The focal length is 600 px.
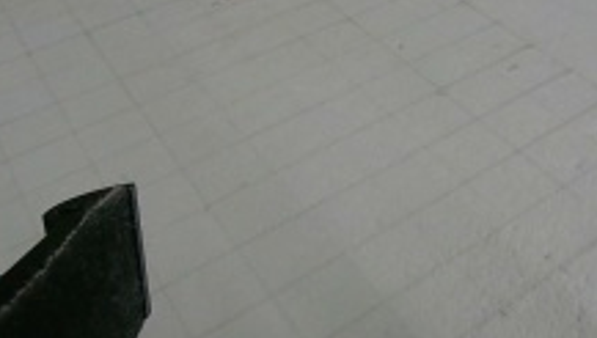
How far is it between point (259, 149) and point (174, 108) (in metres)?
0.040

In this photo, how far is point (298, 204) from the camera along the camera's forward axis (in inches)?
7.43

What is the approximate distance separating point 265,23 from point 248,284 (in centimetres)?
12.9

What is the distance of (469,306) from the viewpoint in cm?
16.0

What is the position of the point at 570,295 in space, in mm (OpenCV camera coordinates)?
(76, 35, 160)

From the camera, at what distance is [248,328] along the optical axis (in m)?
0.160

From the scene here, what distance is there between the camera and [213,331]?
16.0cm

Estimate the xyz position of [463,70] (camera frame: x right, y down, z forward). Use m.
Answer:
(0.063, -0.038, 0.227)

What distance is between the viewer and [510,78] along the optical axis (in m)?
0.223

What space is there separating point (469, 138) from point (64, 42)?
17.1 cm

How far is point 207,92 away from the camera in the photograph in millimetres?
229

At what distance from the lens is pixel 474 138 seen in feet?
0.667

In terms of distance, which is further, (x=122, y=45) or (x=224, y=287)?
(x=122, y=45)

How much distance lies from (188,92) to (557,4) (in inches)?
6.28

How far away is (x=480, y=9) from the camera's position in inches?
9.94

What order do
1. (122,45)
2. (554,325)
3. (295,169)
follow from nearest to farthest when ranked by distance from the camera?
(554,325), (295,169), (122,45)

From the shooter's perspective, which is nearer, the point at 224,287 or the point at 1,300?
the point at 1,300

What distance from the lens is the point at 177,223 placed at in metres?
0.186

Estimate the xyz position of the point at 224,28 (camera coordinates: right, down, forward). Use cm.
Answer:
(-3.1, -5.9, 25.6)

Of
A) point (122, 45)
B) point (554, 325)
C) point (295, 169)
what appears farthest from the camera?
point (122, 45)

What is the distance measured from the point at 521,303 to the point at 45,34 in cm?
22.0

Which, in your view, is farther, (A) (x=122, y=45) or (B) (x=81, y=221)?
(A) (x=122, y=45)

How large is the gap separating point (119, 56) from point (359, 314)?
0.151m
